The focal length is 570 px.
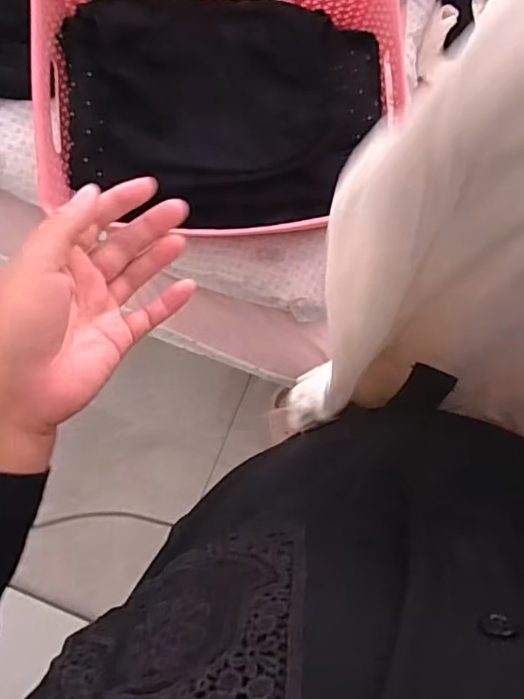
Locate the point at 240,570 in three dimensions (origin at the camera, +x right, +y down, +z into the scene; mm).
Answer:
(-8, 81, 222)

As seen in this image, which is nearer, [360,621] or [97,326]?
[360,621]

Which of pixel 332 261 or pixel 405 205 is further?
pixel 332 261

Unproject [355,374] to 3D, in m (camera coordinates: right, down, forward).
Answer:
(0.058, 0.014, 0.353)

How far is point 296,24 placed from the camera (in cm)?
63.1

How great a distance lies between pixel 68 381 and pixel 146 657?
15.4 cm

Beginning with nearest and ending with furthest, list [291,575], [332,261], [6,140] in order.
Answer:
1. [291,575]
2. [332,261]
3. [6,140]

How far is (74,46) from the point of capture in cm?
62.9

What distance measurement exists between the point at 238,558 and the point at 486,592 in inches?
3.59

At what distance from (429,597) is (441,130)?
176mm

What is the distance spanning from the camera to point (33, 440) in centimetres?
30.3

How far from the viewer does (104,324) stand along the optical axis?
0.351m

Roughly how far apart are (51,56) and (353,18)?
14.82 inches

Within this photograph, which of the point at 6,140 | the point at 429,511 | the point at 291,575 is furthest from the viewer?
the point at 6,140

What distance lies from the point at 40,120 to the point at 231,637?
1.906 ft

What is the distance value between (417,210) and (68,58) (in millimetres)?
553

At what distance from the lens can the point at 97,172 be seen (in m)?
0.651

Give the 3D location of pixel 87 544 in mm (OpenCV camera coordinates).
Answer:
(-381, 420, 1321)

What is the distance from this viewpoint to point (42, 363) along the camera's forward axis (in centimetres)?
29.7

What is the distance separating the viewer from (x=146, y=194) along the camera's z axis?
1.199 ft

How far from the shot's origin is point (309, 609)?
0.202 metres

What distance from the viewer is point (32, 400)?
294mm

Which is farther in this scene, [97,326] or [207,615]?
[97,326]
